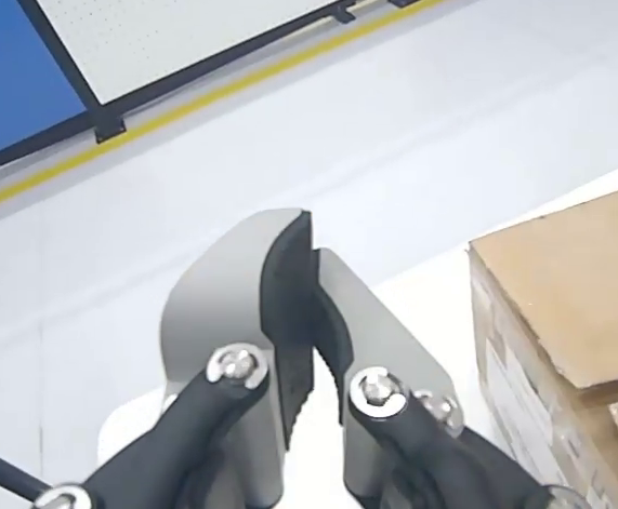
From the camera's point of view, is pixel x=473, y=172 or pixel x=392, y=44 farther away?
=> Pixel x=392, y=44 is further away.
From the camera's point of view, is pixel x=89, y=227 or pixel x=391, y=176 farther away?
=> Pixel x=89, y=227 is further away.
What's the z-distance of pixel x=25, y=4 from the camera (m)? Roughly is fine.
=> Maybe 1.9 meters.
